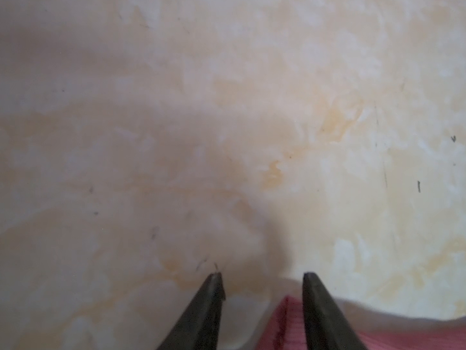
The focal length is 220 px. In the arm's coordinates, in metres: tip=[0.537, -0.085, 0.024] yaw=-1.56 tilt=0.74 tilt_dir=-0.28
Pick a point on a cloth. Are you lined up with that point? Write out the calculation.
Cloth: at (413, 345)
Spot straight below the gripper: (256, 280)
Offset right in the picture ≈ 0.083 m
Offset up in the picture ≈ -0.034 m
Picture right, in the arm's axes = (cos(yaw), sin(yaw)) = (cos(-1.56), sin(-1.56)) = (0.011, -1.000)
Picture up, in the arm's axes = (-sin(yaw), cos(yaw)) = (1.000, 0.011)
Move = offset right × picture right + offset up × picture up = 0.083 × (0.011, -1.000) + (-0.034) × (1.000, 0.011) = (-0.033, -0.083) m
Target = tip + move = (0.537, -0.085) + (-0.033, -0.083) = (0.504, -0.168) m
Length of the move = √((-0.033)² + (-0.083)²) = 0.089 m
Lined up (within 0.02 m)? 0.089 ≥ 0.02, so no
